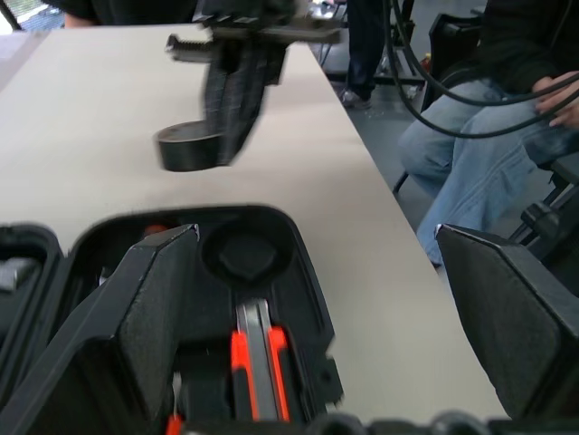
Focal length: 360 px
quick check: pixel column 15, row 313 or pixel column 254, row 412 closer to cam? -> pixel column 254, row 412
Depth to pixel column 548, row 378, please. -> 2.4 inches
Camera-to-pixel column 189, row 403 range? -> 6.2 inches
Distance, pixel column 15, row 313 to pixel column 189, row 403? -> 4.1 inches
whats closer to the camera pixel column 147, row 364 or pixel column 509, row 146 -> pixel column 147, row 364
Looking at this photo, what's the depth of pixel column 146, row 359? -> 2.6 inches
